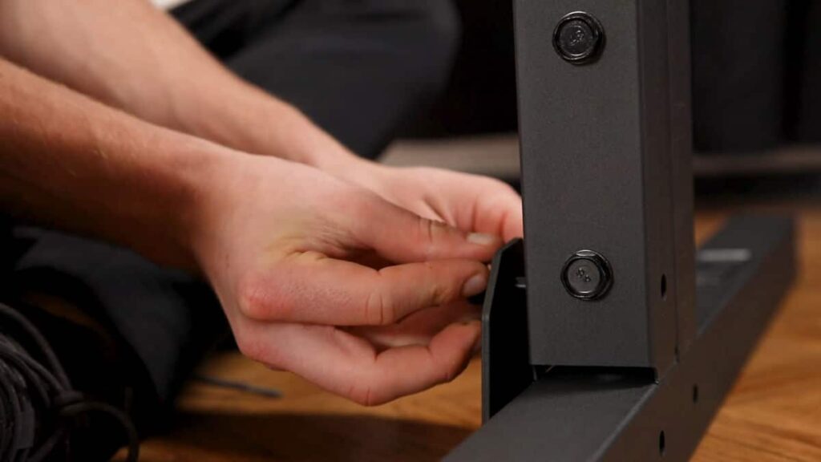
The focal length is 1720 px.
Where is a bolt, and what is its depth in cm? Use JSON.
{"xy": [578, 38], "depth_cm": 68.1}
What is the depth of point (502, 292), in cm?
73.0
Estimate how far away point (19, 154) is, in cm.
80.0
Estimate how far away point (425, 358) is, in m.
0.755
